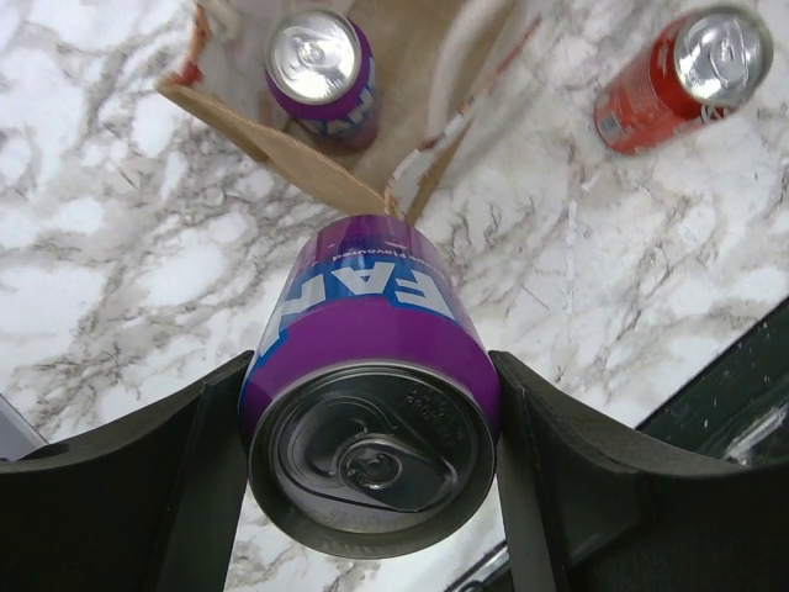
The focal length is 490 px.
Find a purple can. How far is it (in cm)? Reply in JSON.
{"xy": [318, 58], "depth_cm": 27.2}
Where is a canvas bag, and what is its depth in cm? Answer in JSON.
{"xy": [407, 30], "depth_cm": 37.8}
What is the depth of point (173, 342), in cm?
40.5
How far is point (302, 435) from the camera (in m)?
0.10
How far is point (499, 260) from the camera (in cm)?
39.1
